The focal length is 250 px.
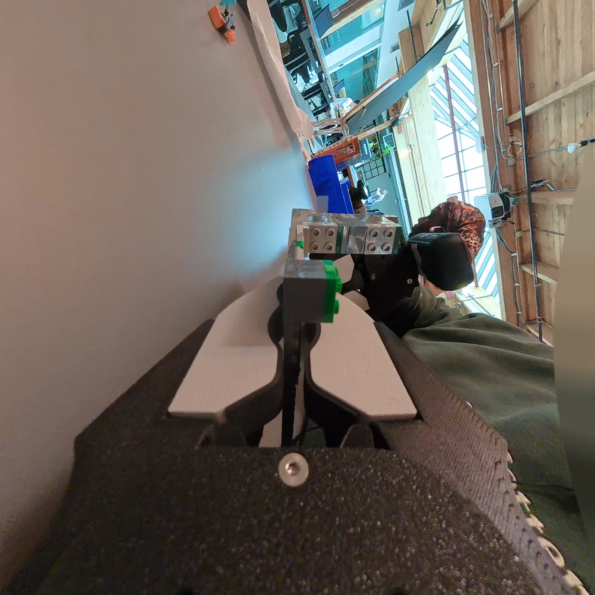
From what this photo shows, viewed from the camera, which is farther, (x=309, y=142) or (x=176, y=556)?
(x=309, y=142)

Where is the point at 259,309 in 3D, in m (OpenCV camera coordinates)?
(-0.015, 0.005, 0.100)

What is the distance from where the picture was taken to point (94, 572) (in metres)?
0.037

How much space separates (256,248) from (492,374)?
0.291 m

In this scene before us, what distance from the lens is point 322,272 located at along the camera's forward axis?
8.2 cm

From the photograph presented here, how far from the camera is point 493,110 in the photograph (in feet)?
12.717

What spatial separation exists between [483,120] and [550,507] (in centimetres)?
555.5

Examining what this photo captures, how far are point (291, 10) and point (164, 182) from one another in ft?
14.855

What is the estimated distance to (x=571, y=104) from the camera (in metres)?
2.993

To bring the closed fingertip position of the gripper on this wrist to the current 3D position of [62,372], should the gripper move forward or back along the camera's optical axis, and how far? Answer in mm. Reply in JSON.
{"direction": "back", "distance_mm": 54}

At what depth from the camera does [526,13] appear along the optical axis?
326.6cm

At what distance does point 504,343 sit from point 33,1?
47.7cm

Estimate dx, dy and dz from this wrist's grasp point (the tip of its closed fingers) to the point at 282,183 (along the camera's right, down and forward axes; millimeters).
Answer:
(-23, -176, 263)

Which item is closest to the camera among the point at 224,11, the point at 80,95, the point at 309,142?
the point at 80,95

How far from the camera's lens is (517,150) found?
402.4 cm

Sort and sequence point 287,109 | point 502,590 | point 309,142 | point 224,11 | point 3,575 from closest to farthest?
point 502,590 → point 3,575 → point 224,11 → point 287,109 → point 309,142

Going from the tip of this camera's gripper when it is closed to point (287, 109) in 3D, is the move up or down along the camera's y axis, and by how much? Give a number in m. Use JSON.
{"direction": "up", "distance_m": 0.361}

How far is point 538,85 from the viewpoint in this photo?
3380 millimetres

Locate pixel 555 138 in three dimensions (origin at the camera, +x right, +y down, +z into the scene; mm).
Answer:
(3451, -2126, 3335)

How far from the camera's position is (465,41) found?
15.464 feet

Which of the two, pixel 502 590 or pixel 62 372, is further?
pixel 62 372

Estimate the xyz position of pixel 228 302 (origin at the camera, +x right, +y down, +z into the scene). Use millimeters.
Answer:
(-53, 4, 191)

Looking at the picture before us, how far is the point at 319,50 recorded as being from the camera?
2.773m

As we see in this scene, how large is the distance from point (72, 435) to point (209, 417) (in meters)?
0.066

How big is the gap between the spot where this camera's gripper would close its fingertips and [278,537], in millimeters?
114

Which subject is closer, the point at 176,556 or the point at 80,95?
the point at 176,556

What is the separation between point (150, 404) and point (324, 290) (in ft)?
0.187
